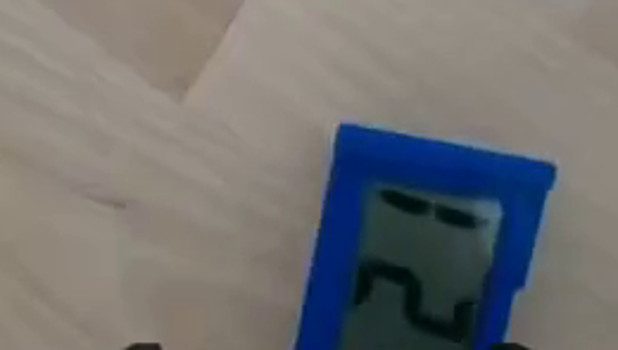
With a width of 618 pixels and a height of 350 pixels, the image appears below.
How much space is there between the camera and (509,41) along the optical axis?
140 mm

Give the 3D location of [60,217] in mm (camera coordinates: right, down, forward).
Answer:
(-48, 8, 147)

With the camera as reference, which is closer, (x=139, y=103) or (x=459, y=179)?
(x=459, y=179)

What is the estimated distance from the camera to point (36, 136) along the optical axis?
0.147 m

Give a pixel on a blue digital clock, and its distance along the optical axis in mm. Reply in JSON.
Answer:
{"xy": [410, 325], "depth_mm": 128}

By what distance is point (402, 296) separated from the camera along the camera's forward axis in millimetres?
128

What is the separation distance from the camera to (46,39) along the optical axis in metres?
0.148

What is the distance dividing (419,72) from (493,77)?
0.013m

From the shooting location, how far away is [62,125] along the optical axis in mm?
147

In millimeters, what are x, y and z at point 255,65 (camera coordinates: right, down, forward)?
(-10, -20, 144)

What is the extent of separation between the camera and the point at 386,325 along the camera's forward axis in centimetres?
12.8

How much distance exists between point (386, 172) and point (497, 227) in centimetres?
2.0

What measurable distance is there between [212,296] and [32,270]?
3.7cm

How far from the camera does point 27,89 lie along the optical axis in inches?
5.82

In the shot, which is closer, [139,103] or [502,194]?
[502,194]

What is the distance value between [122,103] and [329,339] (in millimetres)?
59

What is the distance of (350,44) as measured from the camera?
0.143m
